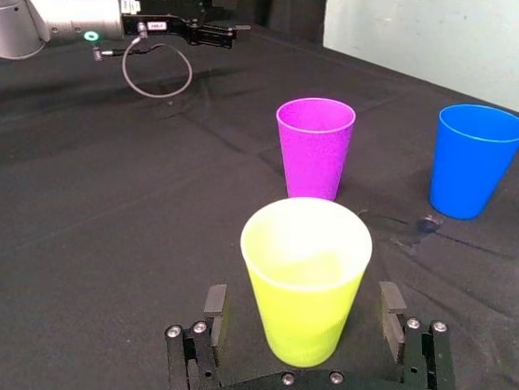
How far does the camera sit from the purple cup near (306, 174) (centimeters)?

29.7

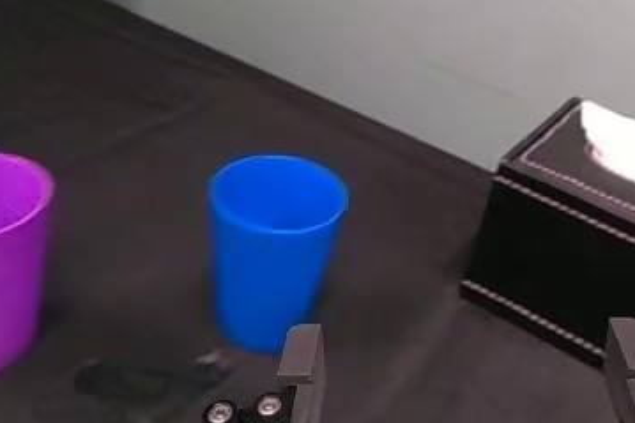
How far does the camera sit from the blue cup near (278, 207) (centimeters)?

36.3

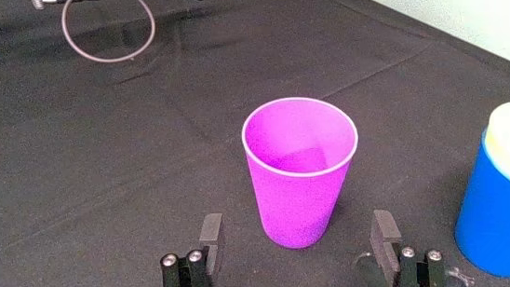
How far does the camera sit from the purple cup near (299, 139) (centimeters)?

24.3

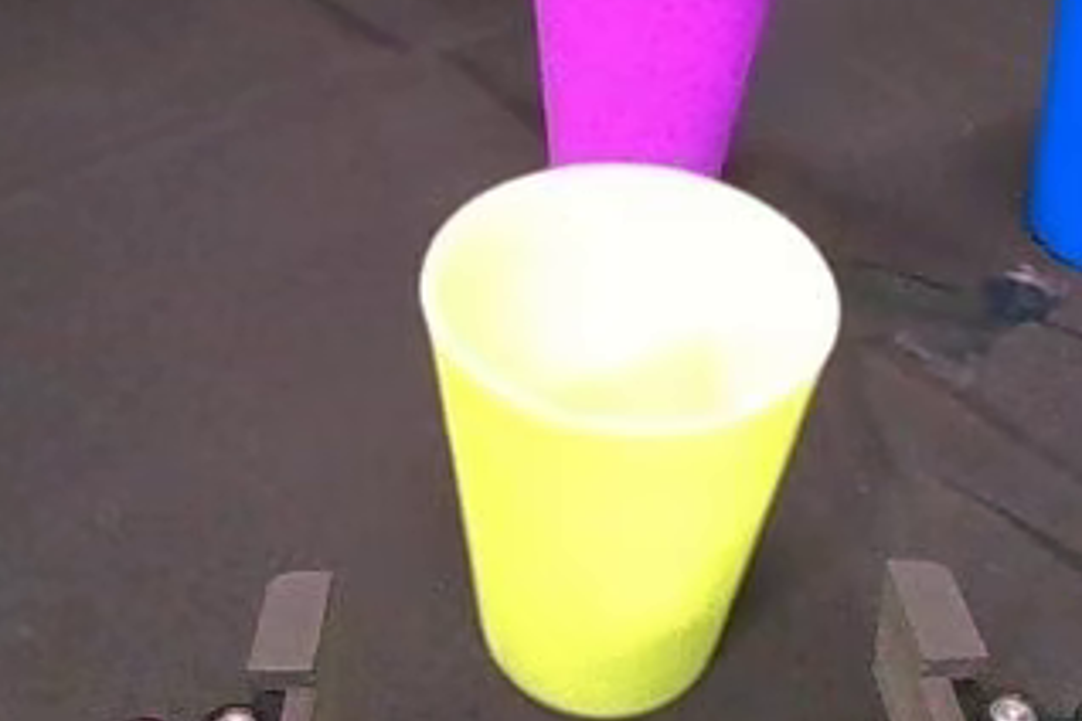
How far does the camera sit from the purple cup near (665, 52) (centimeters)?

30.9

